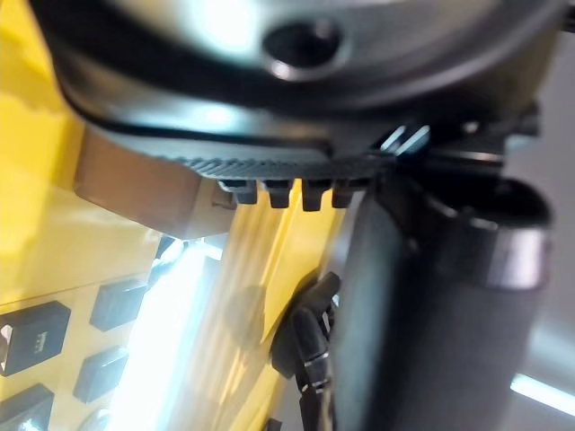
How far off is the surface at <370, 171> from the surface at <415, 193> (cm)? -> 2.7 centimetres
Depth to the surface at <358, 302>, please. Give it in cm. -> 6.3 centimetres
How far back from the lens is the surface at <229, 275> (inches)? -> 9.7 inches
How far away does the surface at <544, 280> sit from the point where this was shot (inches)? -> 1.7 inches
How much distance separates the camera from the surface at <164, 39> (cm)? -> 3.9 centimetres
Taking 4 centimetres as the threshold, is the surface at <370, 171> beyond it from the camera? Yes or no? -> Yes
